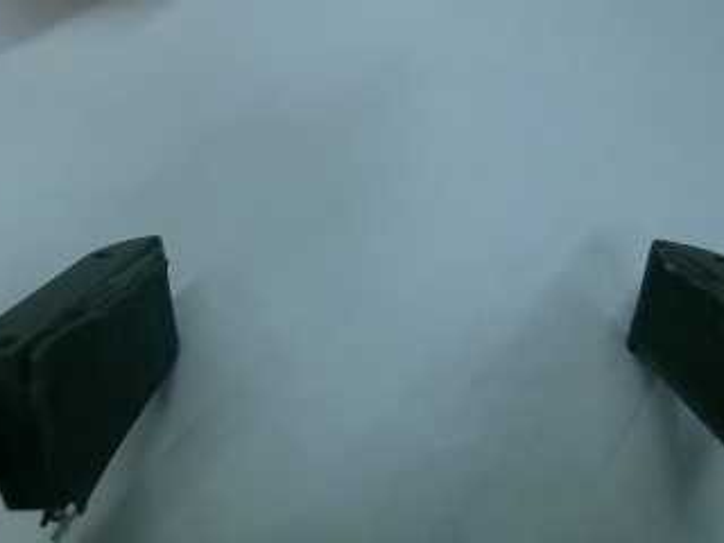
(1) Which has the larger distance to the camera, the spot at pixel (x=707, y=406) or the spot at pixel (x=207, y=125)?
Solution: I think the spot at pixel (x=207, y=125).
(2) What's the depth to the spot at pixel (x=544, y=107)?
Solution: The camera is 4.8 inches from the spot at pixel (x=544, y=107).
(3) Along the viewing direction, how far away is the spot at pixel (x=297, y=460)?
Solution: About 3.5 inches.
